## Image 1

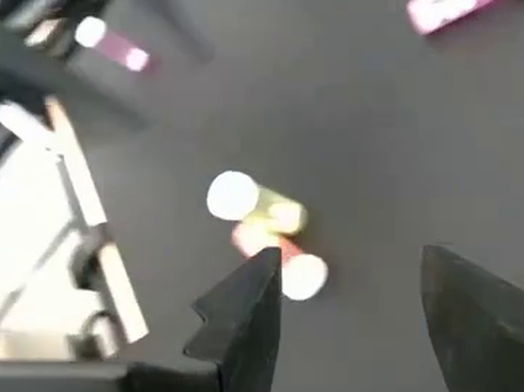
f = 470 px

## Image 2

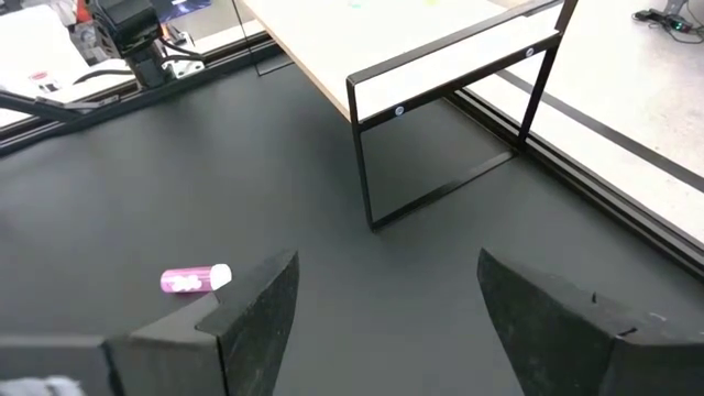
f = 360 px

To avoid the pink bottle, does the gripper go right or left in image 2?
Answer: Right
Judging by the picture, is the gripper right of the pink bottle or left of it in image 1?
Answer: Left
